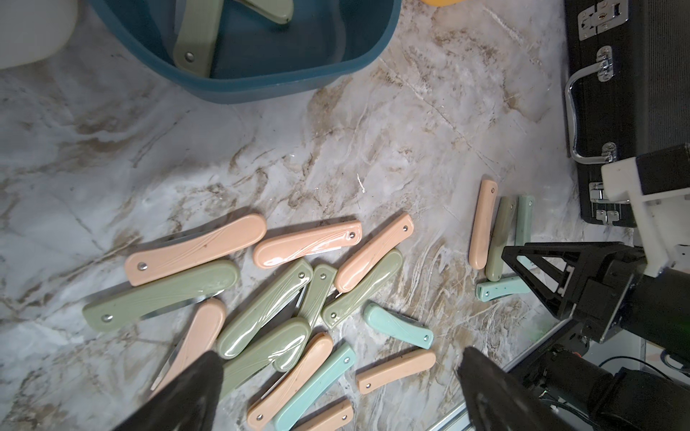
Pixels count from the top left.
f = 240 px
Distance from point (227, 24) to point (427, 173)? Answer in metres. Just the number.
Answer: 0.210
What depth would a depth sensor at the camera report for point (494, 370)? Answer in metres. Just the number.
Answer: 0.078
Is point (532, 260) less than 0.47 m out from the lens? Yes or no?
Answer: yes
Estimate the distance from the camera to point (227, 24). Answer in metres. Just the number.
Answer: 0.175
Work out how far point (192, 333) is from the camera's viewpoint. Answer in metres. Just the number.
Answer: 0.185
depth from camera for point (406, 366)
Answer in metres. Just the number.
Answer: 0.267
